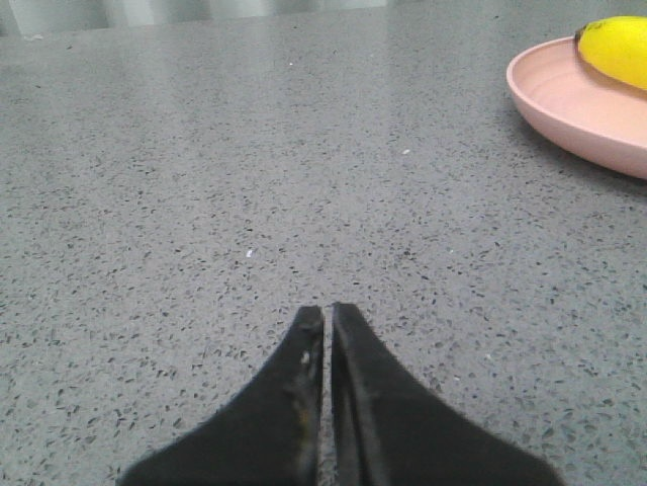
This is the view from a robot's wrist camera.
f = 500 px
> Which of the spot at [160, 360] or the pink plate at [566, 105] is the shorter distance from the camera?
Options: the spot at [160, 360] | the pink plate at [566, 105]
the spot at [160, 360]
> What's the 3D distance the spot at [275, 172] to the banana at [614, 45]?
Options: 23 cm | 41 cm
23 cm
> How much farther off is the banana at [614, 45] than the spot at [346, 368]?
Options: 11 cm | 5 cm | 2 cm | 23 cm
23 cm
> Estimate how far from the lens the spot at [605, 67] is.
Options: 8 cm | 16 cm | 33 cm
33 cm
> What's the front-to-back distance from the spot at [70, 319] to the spot at [229, 118], relative to the camera?
Options: 9 cm | 16 cm | 28 cm
16 cm
> How far is the spot at [314, 362] from me, looking through this camera?
Options: 2 cm | 4 cm | 8 cm
8 cm
> How far would I have to move to get from the spot at [160, 360] to the pink plate at [566, 105] in a straight line?
Options: 55 cm | 7 cm | 28 cm | 14 cm
28 cm
> Checking: how far is the spot at [275, 172] from my camera right now?
Options: 29 cm | 11 cm | 18 cm | 47 cm
29 cm
